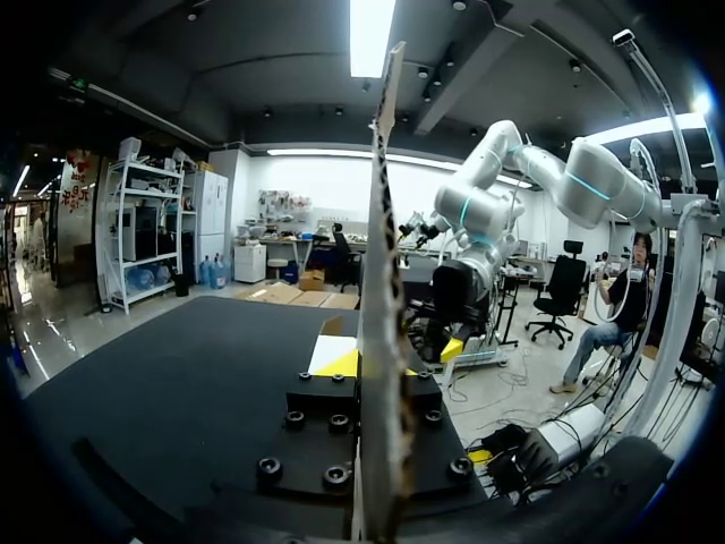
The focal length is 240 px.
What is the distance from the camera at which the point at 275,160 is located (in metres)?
4.67

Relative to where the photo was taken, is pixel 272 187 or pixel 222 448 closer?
pixel 222 448

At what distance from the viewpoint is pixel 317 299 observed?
5.071 feet

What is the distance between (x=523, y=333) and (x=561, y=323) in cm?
90.9

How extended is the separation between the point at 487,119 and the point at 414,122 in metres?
1.49

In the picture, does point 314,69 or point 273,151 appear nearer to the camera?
point 314,69

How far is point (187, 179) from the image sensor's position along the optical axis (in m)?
3.17

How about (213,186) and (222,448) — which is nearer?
(222,448)

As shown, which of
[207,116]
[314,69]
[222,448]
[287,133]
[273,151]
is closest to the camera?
[222,448]

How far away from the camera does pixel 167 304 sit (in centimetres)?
228.4

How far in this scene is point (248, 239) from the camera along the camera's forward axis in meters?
4.16

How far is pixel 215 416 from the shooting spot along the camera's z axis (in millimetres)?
225

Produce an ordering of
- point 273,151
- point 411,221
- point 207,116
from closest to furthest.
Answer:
point 411,221, point 207,116, point 273,151

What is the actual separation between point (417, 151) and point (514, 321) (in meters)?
3.57

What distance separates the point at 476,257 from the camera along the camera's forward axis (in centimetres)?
45.3

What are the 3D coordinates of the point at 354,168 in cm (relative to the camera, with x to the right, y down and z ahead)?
(-23.0, -207.2, 479.2)

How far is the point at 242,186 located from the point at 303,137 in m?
1.65

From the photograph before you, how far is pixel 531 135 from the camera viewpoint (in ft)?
11.67

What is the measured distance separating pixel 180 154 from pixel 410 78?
3820 millimetres

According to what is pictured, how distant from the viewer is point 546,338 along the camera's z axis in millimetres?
2137

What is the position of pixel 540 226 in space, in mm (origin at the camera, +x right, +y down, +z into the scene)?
(4399, -995, 4752)

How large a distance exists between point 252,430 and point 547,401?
6.085 ft

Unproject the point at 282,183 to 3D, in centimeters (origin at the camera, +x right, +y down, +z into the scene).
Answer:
(-176.9, -178.5, 473.4)
